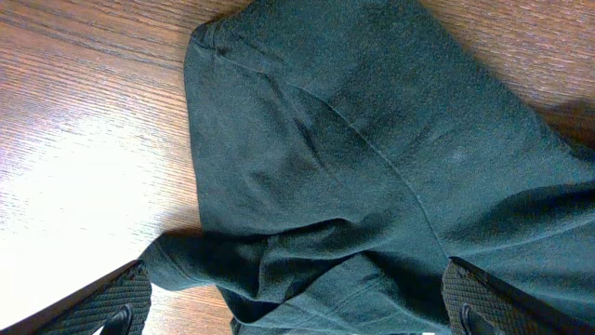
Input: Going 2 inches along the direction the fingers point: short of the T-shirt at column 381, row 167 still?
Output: yes
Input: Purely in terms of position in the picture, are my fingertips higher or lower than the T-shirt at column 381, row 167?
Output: lower
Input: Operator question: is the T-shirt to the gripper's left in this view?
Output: no
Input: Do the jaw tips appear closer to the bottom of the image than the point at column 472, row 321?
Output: no
